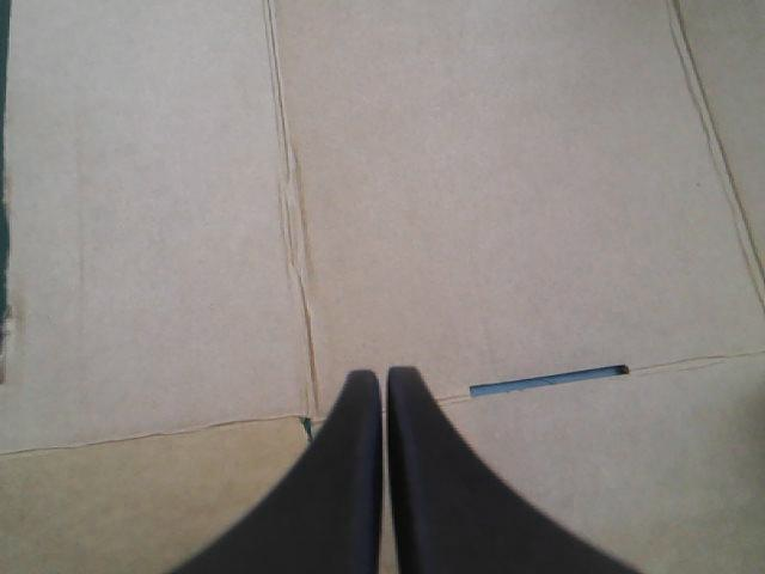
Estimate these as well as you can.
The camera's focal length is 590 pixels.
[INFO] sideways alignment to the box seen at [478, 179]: Right by 0.043 m
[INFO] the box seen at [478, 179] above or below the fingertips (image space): Above
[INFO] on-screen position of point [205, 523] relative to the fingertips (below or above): Below
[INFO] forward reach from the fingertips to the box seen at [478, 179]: 0.148 m
